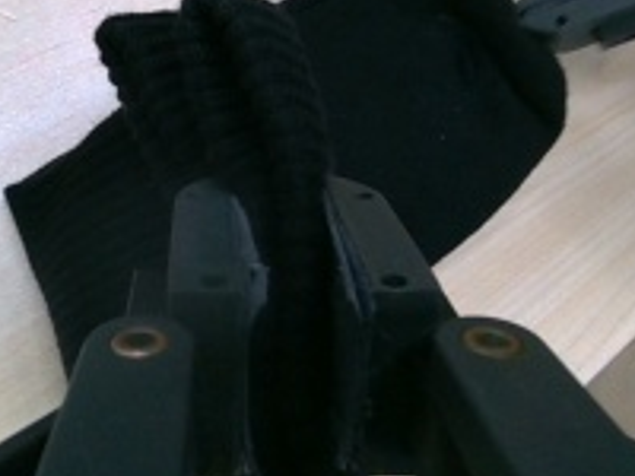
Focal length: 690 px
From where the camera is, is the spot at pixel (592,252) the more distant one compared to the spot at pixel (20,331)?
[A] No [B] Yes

B

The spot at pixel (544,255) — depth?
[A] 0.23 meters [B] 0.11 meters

A

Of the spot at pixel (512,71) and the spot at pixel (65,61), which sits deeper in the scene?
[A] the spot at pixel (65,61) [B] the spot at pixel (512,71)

B

